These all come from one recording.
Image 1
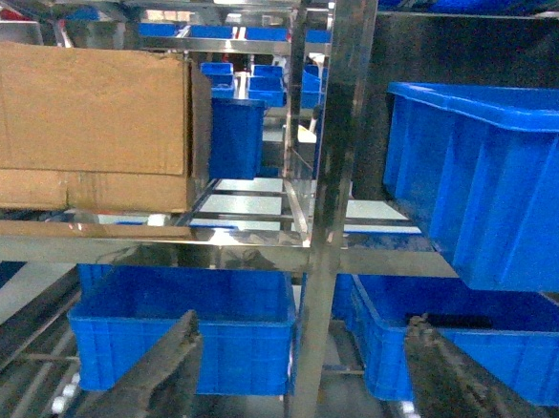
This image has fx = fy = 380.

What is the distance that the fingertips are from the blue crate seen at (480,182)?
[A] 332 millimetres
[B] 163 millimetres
A

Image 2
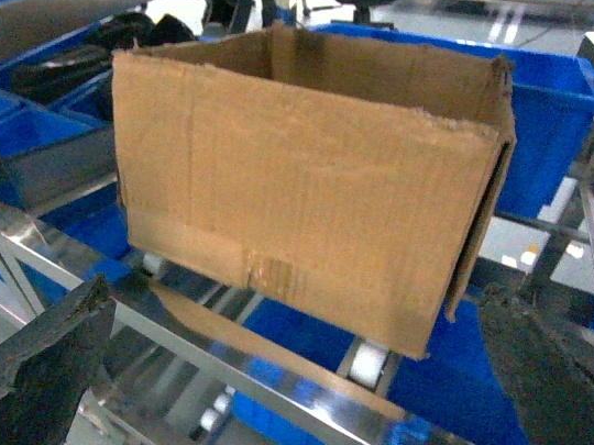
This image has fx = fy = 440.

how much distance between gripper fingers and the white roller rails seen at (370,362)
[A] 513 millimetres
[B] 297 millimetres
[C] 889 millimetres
B

